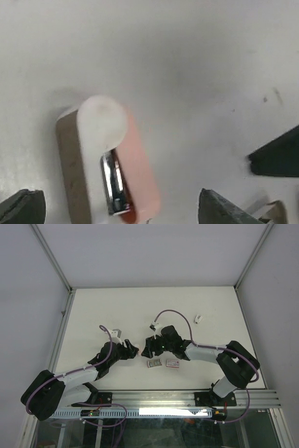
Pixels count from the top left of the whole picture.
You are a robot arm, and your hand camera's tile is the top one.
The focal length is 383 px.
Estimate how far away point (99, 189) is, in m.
0.173
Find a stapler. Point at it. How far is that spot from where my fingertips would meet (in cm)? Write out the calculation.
Where the fingertips would meet: pixel (118, 198), depth ≈ 14.9 cm
Stapler: pixel (103, 167), depth ≈ 17.7 cm
Forward = object depth - fingertip depth = 17.7 - 14.9 = 2.8 cm
Right of the fingertips ≈ -0.7 cm
Down from the fingertips ≈ -1.1 cm
Straight-line distance = √(forward² + right² + down²) = √(2.8² + (-0.7)² + (-1.1)²) = 3.1 cm
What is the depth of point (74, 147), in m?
0.174
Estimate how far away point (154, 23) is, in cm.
23.4
